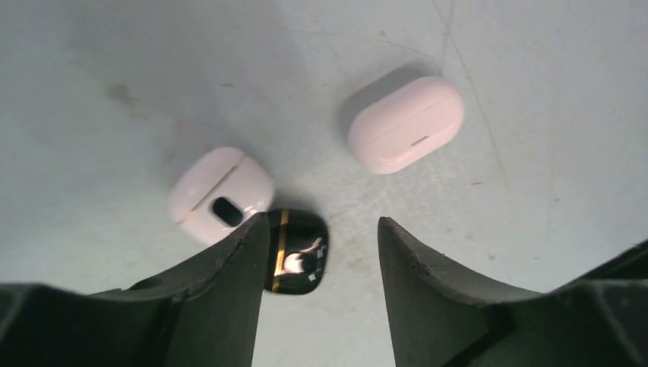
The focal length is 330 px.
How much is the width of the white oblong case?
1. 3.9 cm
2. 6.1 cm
1
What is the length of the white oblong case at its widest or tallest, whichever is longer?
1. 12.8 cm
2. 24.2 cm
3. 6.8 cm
3
